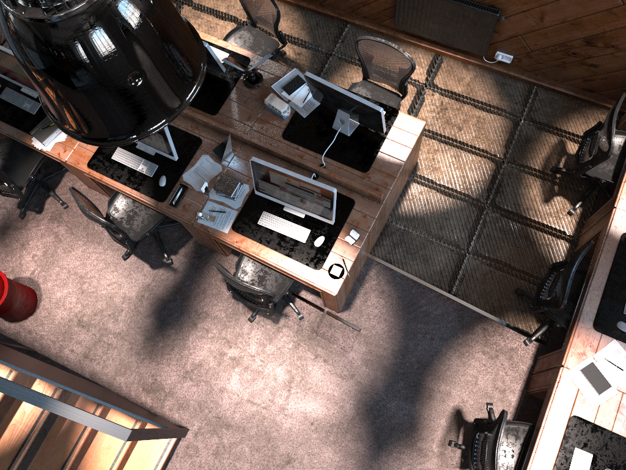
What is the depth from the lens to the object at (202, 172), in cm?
474.3
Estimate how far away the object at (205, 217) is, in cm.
457.1
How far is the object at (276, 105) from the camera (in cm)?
485.6
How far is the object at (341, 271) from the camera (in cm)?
434.1
